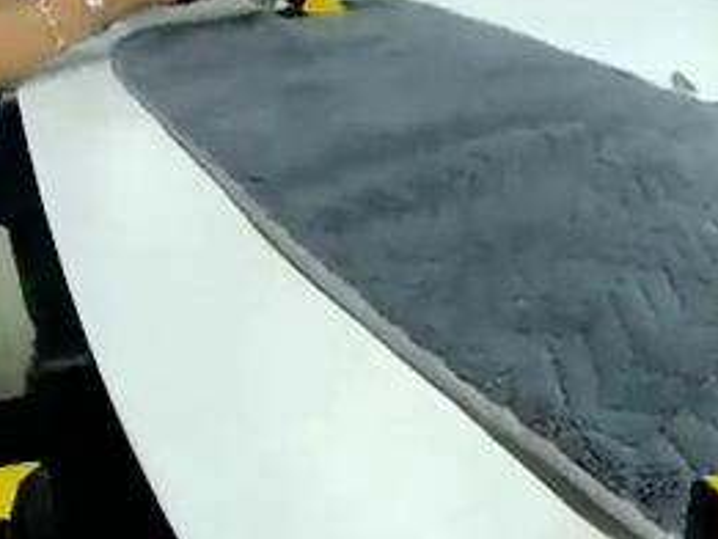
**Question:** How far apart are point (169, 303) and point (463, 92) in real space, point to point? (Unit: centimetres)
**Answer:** 23.2 centimetres.

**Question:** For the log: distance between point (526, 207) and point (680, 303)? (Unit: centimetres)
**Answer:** 7.8 centimetres.

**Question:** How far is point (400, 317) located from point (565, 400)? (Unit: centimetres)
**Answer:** 6.0 centimetres.

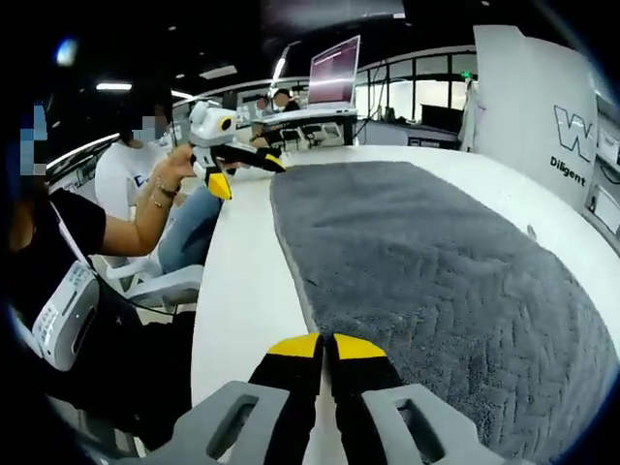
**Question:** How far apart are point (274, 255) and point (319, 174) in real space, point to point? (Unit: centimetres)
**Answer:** 21.9 centimetres.

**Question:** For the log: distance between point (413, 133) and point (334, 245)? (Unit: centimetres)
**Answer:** 229.7 centimetres.

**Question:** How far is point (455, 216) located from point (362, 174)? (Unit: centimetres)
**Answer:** 18.4 centimetres.

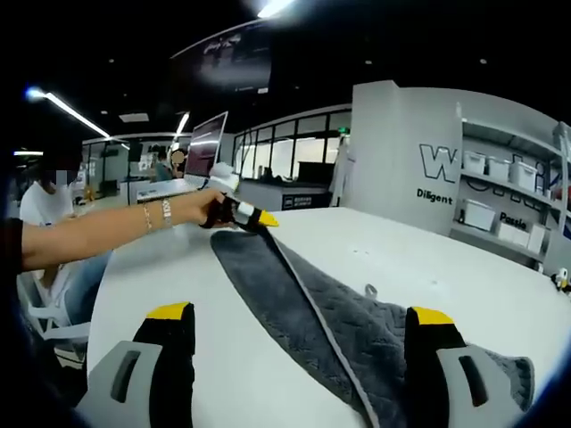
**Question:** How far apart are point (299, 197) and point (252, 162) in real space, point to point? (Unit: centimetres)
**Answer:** 393.3 centimetres.

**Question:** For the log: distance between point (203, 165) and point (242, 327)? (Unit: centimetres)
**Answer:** 55.1 centimetres.

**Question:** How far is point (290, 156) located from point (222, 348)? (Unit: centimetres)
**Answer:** 486.4 centimetres.

